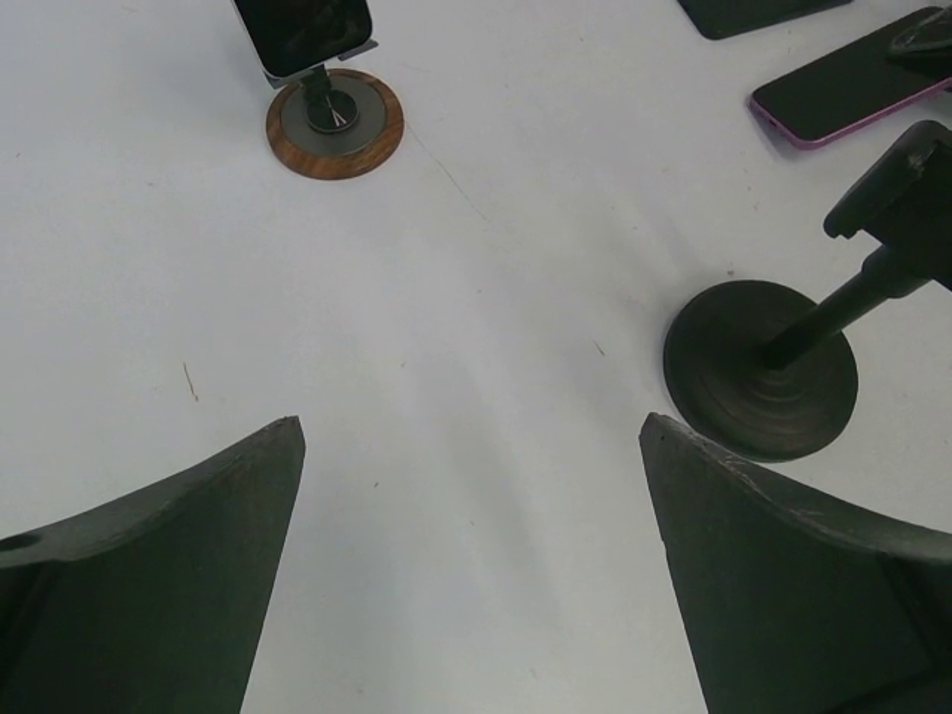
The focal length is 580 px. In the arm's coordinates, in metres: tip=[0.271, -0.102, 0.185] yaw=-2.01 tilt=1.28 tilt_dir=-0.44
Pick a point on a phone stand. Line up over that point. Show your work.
Phone stand: at (335, 122)
Where the gripper would land: (470, 522)
Gap right in the image ~ -0.091 m
Gap up in the image ~ 0.255 m
Image right, in the arm's axes = (cos(yaw), sin(yaw)) = (cos(-2.01), sin(-2.01)) = (-0.425, -0.905)
Image up, in the arm's axes = (-sin(yaw), cos(yaw)) = (0.905, -0.425)
Move = gap right * image right + gap up * image up = -0.091 * (-0.425, -0.905) + 0.255 * (0.905, -0.425) = (0.269, -0.026) m
Goal = tip + move = (0.271, -0.102) + (0.269, -0.026) = (0.540, -0.128) m
Distance to move = sqrt(0.269**2 + (-0.026)**2) = 0.270 m
Lined up before the move (within 0.02 m)? 0.270 >= 0.02, so no
